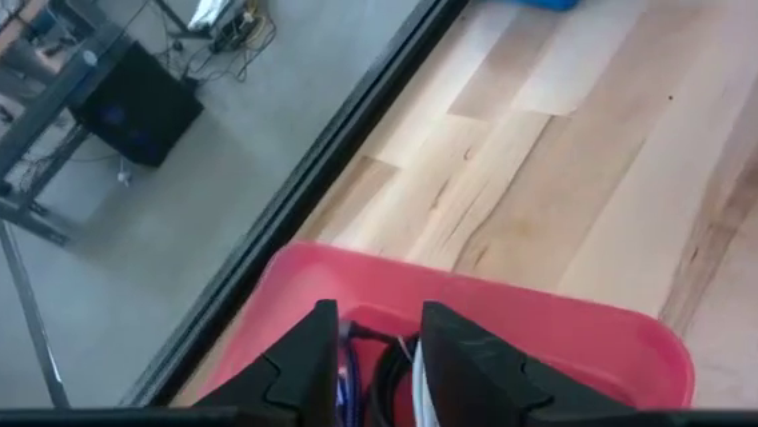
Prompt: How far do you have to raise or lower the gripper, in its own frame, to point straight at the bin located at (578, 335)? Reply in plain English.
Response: Move 43 millimeters down.

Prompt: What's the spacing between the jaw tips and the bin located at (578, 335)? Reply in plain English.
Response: I estimate 117 millimeters.

